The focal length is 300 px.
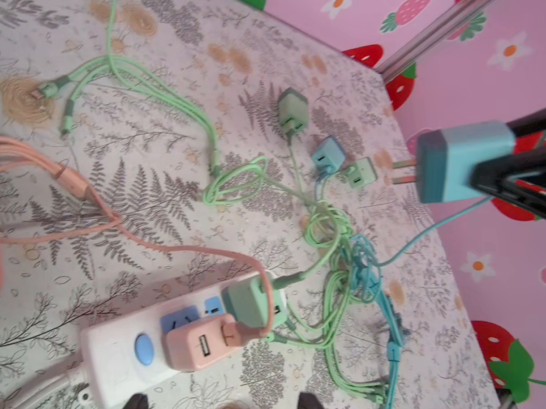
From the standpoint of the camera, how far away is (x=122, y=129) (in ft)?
0.928

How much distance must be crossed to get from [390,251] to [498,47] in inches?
18.62

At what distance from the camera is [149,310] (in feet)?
0.691

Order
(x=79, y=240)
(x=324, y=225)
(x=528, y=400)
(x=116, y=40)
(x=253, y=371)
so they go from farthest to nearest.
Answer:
(x=528, y=400) > (x=324, y=225) > (x=116, y=40) > (x=253, y=371) > (x=79, y=240)

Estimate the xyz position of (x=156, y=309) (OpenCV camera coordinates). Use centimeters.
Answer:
(-9.1, 7.6, 21.4)

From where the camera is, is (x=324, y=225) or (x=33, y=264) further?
(x=324, y=225)

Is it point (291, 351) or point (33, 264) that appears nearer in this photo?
point (33, 264)

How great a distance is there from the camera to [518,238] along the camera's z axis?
67.4cm

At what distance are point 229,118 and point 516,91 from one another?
1.995ft

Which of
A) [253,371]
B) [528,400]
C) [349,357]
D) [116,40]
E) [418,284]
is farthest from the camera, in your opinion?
[528,400]

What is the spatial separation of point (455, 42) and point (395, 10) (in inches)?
6.59

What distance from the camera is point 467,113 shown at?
2.452 ft

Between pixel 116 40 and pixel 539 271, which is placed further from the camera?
pixel 539 271

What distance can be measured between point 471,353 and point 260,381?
1.707ft

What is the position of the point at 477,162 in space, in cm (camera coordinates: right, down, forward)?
(12.0, -2.2, 20.8)

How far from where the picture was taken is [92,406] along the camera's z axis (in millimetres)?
184

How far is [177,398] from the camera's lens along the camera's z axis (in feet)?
0.744

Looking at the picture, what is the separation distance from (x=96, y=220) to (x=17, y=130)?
0.090 meters

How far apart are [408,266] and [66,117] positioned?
555mm

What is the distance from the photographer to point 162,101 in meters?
0.328

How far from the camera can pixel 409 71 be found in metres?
0.840

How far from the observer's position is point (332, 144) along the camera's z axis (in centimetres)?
48.4

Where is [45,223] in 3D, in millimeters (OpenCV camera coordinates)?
(-176, 13, 207)
